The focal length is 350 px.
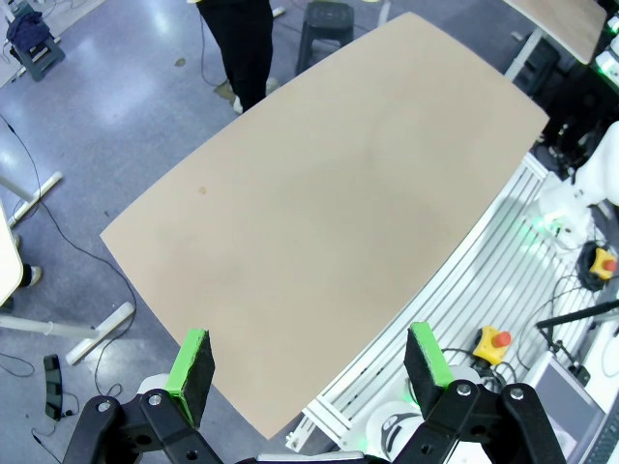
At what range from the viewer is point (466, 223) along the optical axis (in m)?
0.769

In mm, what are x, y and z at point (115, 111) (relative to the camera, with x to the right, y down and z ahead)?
(-1243, -819, 1931)

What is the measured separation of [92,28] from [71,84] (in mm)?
702

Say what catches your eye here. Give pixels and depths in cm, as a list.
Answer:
- tan table (329, 193): 78.2 cm

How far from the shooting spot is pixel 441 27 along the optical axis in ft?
7.437

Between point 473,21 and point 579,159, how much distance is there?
1.475 meters

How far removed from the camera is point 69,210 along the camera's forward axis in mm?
1720

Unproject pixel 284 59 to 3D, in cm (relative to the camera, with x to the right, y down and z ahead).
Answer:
(-15.1, -117.2, 209.5)

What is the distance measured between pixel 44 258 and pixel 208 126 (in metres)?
1.246

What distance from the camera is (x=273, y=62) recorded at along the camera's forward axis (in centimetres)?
208.4

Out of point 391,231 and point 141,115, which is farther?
point 141,115

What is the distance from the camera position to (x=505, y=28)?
2.346 m

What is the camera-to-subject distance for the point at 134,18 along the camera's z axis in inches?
88.04

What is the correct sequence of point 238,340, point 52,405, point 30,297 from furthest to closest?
point 30,297
point 52,405
point 238,340

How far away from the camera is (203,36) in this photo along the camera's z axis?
7.022 ft

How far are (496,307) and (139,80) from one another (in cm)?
237.0

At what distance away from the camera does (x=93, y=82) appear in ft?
6.633

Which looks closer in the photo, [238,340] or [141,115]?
[238,340]
